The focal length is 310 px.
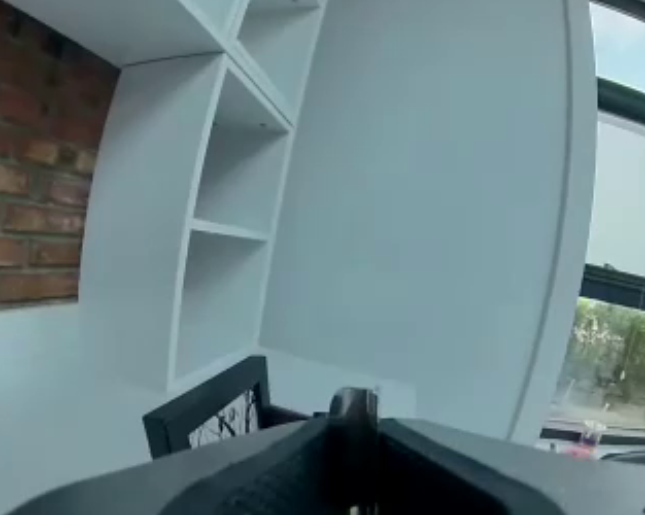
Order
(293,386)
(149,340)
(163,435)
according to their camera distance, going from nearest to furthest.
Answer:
1. (163,435)
2. (149,340)
3. (293,386)

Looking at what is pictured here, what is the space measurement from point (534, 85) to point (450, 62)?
288mm

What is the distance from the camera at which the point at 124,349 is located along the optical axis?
1.414ft

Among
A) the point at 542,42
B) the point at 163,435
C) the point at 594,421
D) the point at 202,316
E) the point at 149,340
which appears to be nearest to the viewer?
the point at 163,435

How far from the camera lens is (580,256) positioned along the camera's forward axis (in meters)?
0.774

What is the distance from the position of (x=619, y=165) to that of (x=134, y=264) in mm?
1706

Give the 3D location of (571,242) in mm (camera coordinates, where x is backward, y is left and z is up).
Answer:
(-781, -751, 53)

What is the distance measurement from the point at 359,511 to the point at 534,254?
0.961 meters

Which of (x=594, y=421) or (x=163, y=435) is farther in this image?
(x=594, y=421)

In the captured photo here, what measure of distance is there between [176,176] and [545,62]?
115.0cm

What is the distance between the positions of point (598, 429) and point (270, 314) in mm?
1369

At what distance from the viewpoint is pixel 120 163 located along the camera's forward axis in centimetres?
44.1

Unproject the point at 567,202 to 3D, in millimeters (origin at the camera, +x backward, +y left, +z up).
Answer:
(-785, -742, 174)

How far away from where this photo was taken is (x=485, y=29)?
841 mm

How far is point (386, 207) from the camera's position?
2.931 ft

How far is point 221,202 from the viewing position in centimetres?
69.0

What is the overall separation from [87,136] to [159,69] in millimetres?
212

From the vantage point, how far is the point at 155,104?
0.427 meters

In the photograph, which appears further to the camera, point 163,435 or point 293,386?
point 293,386

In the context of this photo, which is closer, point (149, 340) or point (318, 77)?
point (149, 340)

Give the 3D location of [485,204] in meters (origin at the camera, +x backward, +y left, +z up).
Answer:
(-0.841, -0.476, 0.158)

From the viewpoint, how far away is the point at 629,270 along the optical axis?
3.200 feet

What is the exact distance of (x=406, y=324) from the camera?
87.9cm
